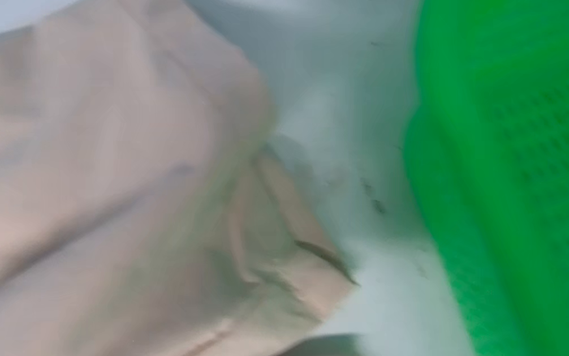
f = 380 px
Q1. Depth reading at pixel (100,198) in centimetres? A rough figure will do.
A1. 20cm from the camera.

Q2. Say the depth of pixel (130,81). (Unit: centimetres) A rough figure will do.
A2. Maybe 22cm.

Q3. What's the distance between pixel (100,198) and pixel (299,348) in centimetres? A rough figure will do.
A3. Around 13cm.

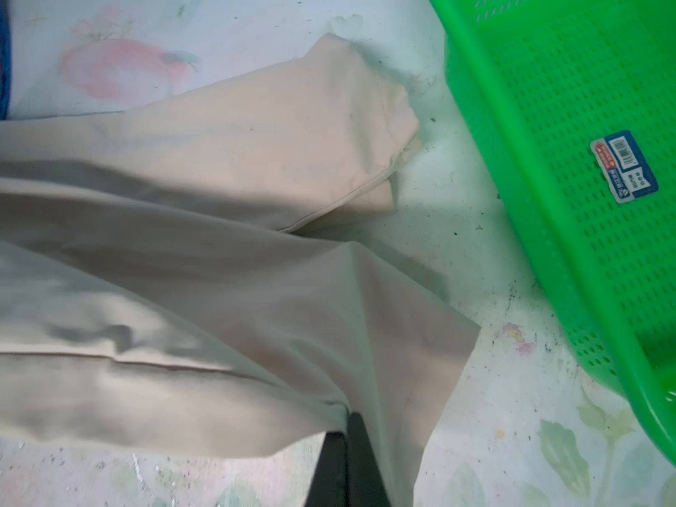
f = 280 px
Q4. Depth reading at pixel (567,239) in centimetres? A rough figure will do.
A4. 15cm from the camera.

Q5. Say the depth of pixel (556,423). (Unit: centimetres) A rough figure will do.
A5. Maybe 21cm.

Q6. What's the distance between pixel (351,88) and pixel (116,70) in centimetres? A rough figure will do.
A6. Around 29cm.

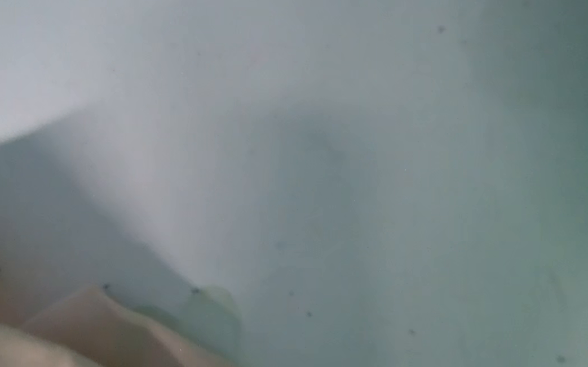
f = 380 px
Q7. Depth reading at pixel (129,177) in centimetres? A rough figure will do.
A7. 10cm from the camera.

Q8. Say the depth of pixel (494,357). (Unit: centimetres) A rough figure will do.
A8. Maybe 9cm.

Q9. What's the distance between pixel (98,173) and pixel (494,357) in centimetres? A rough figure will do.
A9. Around 11cm.

